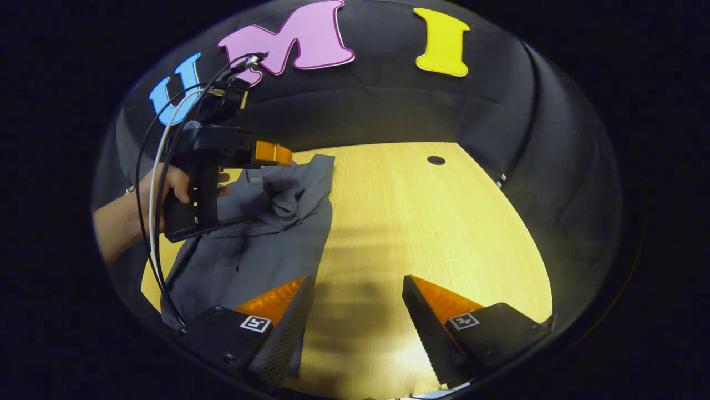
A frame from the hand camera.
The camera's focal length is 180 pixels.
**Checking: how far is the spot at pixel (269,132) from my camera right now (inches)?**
I'd estimate 19.3 inches.

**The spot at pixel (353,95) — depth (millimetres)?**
About 400 millimetres from the camera.

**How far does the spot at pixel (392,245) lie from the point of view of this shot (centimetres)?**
Close to 29.2 centimetres.

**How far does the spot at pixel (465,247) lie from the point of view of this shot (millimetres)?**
It's roughly 266 millimetres from the lens.

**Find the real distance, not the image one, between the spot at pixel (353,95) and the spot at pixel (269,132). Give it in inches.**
It comes to 11.7 inches.

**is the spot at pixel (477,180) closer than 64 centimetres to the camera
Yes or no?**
Yes.

